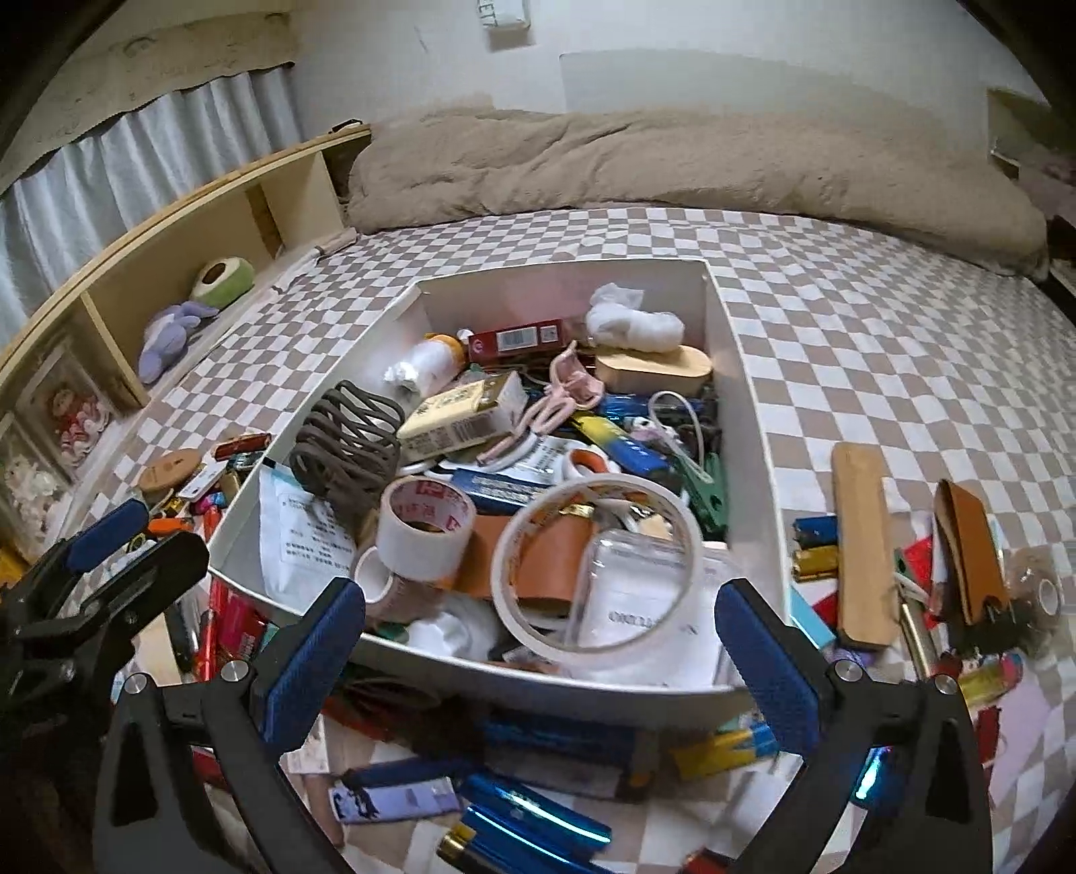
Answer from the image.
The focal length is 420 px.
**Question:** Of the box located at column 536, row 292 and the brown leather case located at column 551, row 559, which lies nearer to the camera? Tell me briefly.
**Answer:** Should be the brown leather case.

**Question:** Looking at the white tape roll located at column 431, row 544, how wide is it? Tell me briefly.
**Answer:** 41 mm wide.

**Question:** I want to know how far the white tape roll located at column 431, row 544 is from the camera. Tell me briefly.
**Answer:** 170 mm from the camera.

